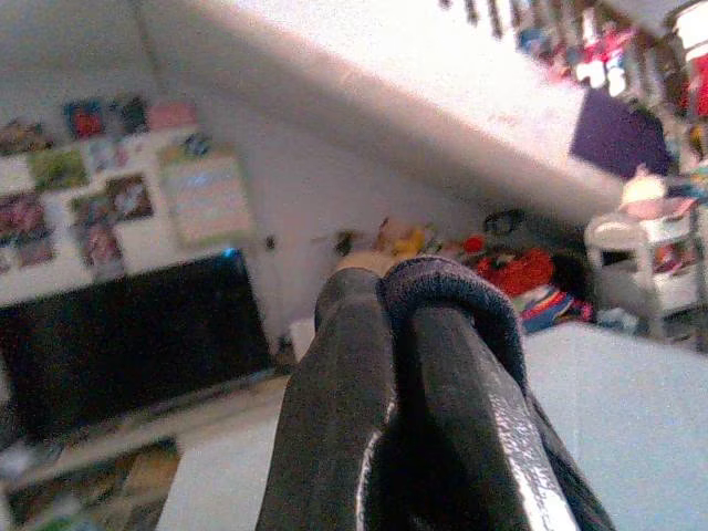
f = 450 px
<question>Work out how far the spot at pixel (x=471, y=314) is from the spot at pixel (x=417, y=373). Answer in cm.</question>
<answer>About 1.9 centimeters.</answer>
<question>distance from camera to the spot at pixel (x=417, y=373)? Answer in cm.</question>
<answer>About 6.5 centimeters.</answer>
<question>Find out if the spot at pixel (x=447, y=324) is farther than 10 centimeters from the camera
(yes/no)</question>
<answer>No.</answer>
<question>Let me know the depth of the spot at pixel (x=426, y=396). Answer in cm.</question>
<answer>About 6.1 centimeters.</answer>
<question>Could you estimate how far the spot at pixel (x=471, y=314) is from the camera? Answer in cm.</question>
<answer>About 7.8 centimeters.</answer>
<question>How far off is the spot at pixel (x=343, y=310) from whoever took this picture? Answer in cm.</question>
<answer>About 7.5 centimeters.</answer>
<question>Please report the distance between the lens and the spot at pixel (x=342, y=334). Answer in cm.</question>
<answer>About 7.0 centimeters.</answer>
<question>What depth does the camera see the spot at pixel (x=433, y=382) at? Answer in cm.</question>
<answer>About 6.2 centimeters.</answer>
